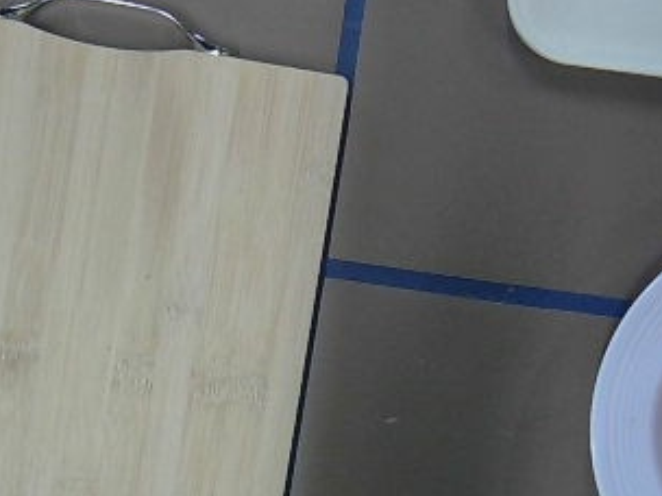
[request] What's the distance from my viewpoint to the spot at (388, 416), in cm? Tell me briefly.
[reply] Close to 52.1 cm.
[request] What's the distance from my viewpoint to the spot at (329, 227), in cm? Tell me briefly.
[reply] Close to 51.7 cm.
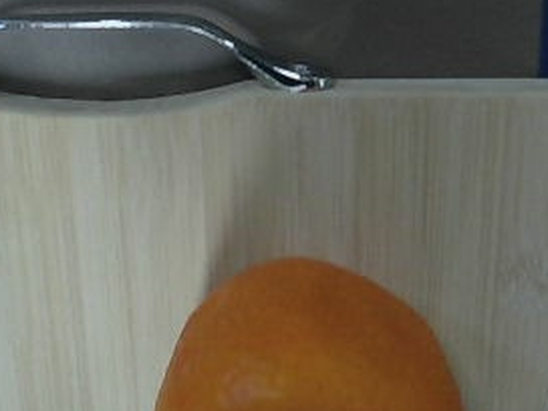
[request] What's the distance from my viewpoint to the spot at (387, 333), in cm? Tell me briefly.
[reply] Close to 20.3 cm.
[request] What's the distance from my viewpoint to the spot at (43, 256), in cm? Tell me briefly.
[reply] Close to 25.2 cm.
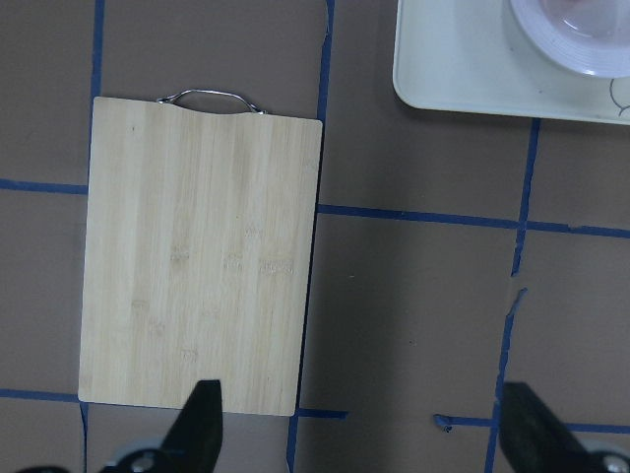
[request] What's the distance from my viewpoint to the spot at (370, 156), in cm? Tell me briefly.
[reply] Close to 50.6 cm.
[request] What's the distance from my viewpoint to the spot at (489, 184), in cm? Tell me briefly.
[reply] Close to 51.5 cm.
